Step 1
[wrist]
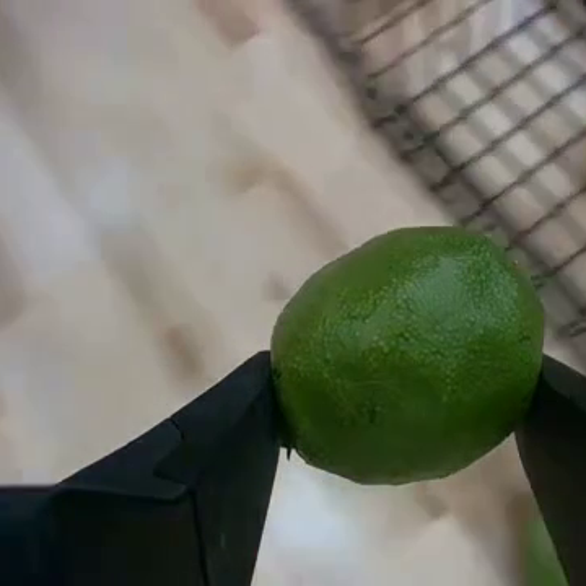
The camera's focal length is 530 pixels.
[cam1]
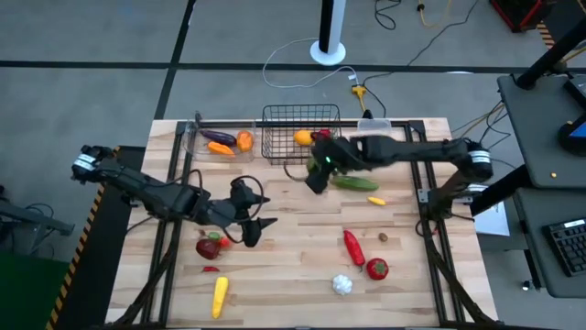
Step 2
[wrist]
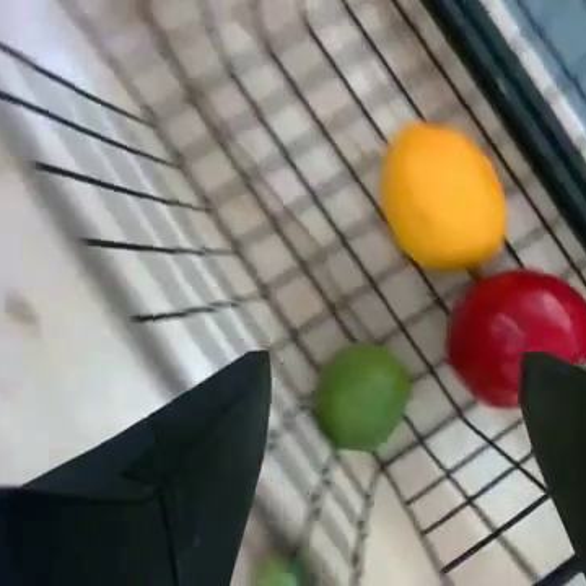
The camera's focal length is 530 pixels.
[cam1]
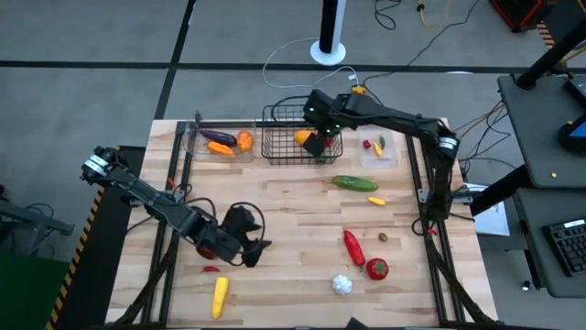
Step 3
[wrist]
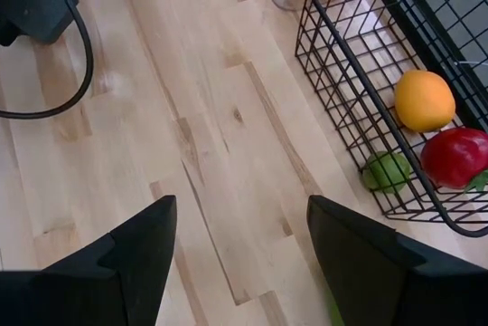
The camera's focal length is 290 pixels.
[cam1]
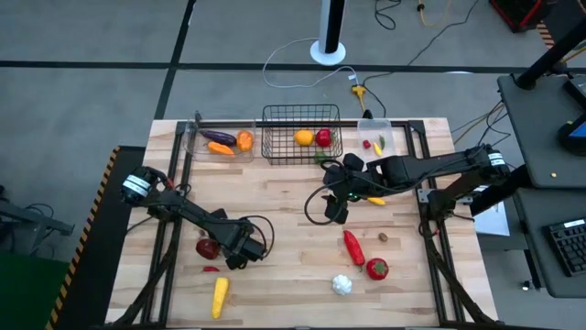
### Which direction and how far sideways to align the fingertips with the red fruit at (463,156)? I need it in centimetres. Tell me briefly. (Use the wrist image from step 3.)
Maybe 24.0 centimeters right.

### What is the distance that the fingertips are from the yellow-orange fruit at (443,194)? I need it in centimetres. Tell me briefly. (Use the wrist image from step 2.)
The gap is 14.8 centimeters.

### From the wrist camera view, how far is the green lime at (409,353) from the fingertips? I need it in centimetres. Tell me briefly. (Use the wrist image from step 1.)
Close to 2.8 centimeters.

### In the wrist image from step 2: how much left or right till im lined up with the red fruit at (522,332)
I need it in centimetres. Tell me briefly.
It's 6.1 centimeters right.

